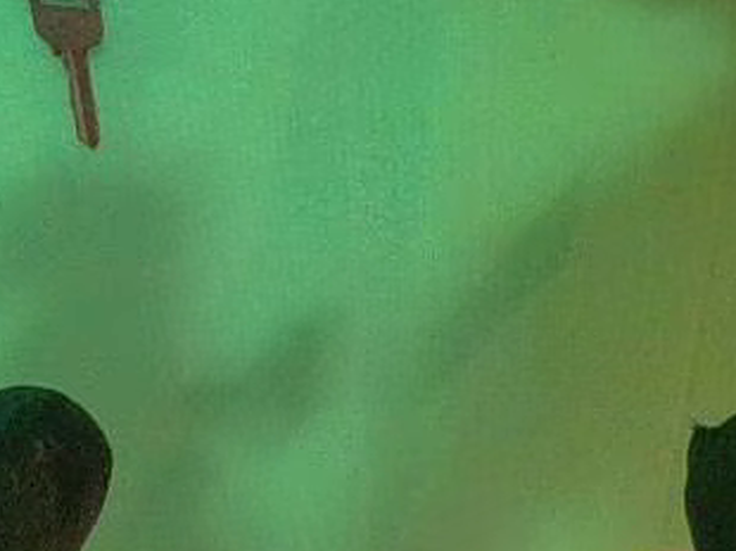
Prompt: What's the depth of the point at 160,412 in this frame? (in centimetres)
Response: I'd say 30.5cm.

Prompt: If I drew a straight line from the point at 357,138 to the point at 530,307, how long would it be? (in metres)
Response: It comes to 0.086m.

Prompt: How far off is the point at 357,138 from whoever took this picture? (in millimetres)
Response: 275mm, roughly.

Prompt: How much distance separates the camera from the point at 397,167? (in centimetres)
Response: That's 28.2cm.

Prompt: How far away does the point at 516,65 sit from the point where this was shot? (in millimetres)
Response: 275mm.

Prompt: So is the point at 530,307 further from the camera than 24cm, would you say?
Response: Yep.

